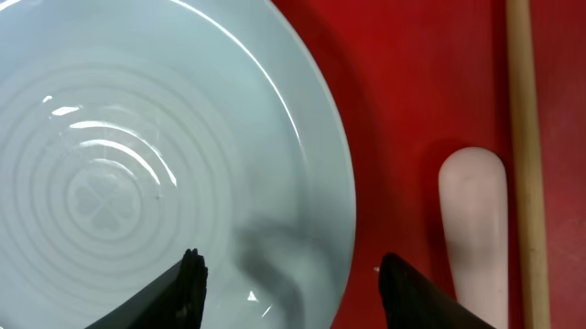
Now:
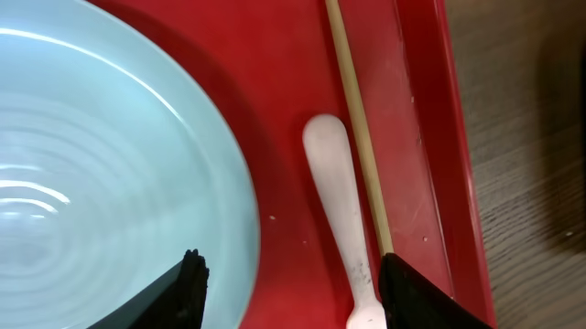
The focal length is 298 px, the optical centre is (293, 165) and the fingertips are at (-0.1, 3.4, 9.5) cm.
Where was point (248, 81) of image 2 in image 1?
[381, 96]
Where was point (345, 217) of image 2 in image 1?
[482, 288]
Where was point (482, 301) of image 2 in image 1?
out of view
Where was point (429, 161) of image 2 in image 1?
out of view
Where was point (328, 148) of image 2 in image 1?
[474, 193]
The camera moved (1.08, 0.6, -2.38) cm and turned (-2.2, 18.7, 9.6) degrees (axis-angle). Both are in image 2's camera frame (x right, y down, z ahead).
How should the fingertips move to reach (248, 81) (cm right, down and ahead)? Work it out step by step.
Same point in image 1: (381, 96)
Lens distortion: small
With the camera's turn undone = (381, 96) rotated by (2.2, -18.7, -9.6) degrees = (269, 81)
Parallax in x = 269 − 248 = 21 px
Pixels from centre = 269 − 293 = -24 px
Depth = (focal length × move right − pixels from centre × move ahead) ÷ parallax = (298 × 1.08 − (-24) × (-2.38)) ÷ 21 = (321.84 − 57.12) ÷ 21 = 264.72 ÷ 21 = 12.6 cm
Right of the camera = (x − centre x) × depth ÷ focal length = (248 − 293) × 12.6 ÷ 298 = -1.9 cm
Down from the camera = (y − centre y) × depth ÷ focal length = (81 − 165) × 12.6 ÷ 298 = -3.6 cm
Offset = (right, down, depth) − fingertips = (-1.9, -3.6, 12.6) − (-0.1, 3.4, 9.5) = (-1.8, -7.0, 3.1) cm
Between the fingers? no
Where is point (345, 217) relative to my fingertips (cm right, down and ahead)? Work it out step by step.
Same point in image 1: (482, 288)
Lens distortion: small
With the camera's turn undone = (482, 288) rotated by (2.2, -18.7, -9.6) degrees = (378, 238)
Parallax in x = 378 − 345 = 33 px
Pixels from centre = 378 − 293 = 85 px
Depth = (focal length × move right − pixels from centre × move ahead) ÷ parallax = (298 × 1.08 − 85 × (-2.38)) ÷ 33 = (321.84 − (-202.3)) ÷ 33 = 524.14 ÷ 33 = 15.9 cm
Right of the camera = (x − centre x) × depth ÷ focal length = (345 − 293) × 15.9 ÷ 298 = 2.8 cm
Down from the camera = (y − centre y) × depth ÷ focal length = (217 − 165) × 15.9 ÷ 298 = 2.8 cm
Offset = (right, down, depth) − fingertips = (2.8, 2.8, 15.9) − (-0.1, 3.4, 9.5) = (2.9, -0.6, 6.4) cm
Between the fingers? no
